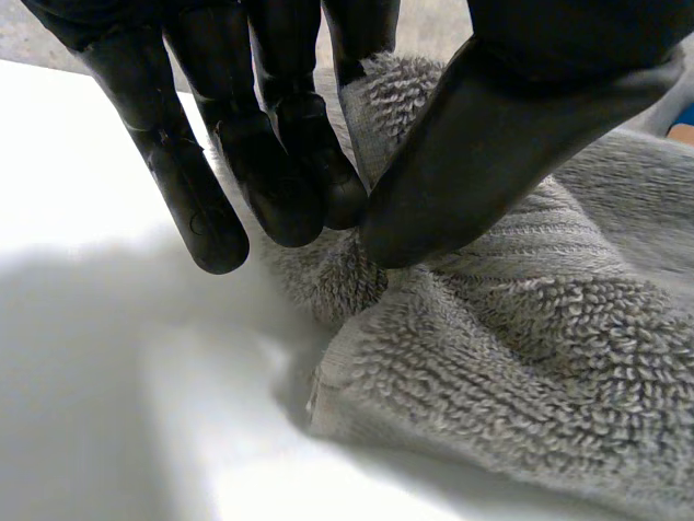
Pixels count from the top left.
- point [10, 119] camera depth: 34.0 cm
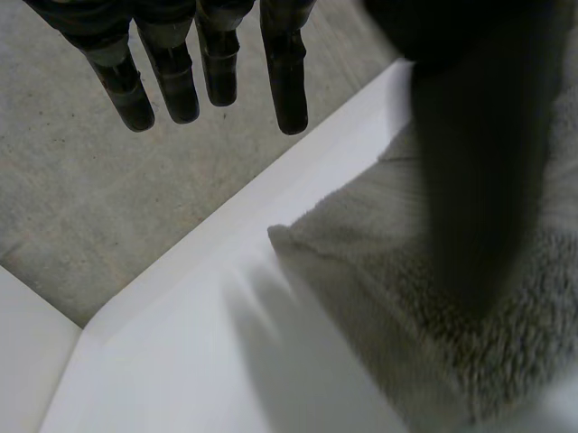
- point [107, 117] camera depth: 47.2 cm
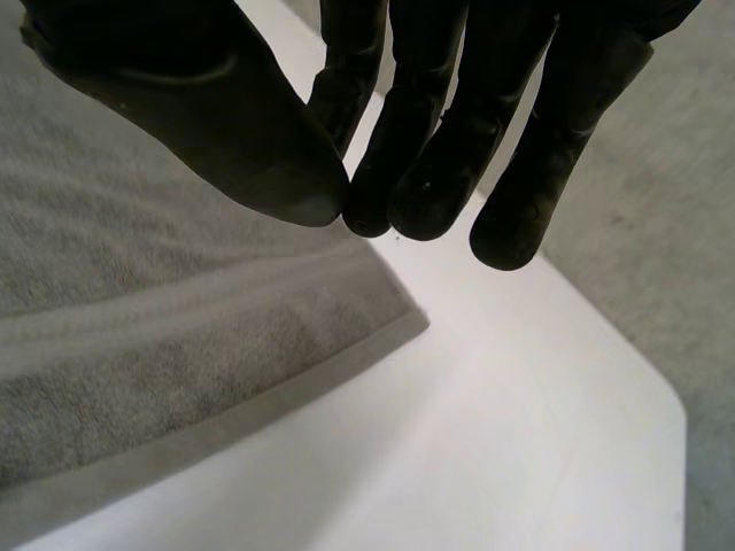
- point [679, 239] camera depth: 56.3 cm
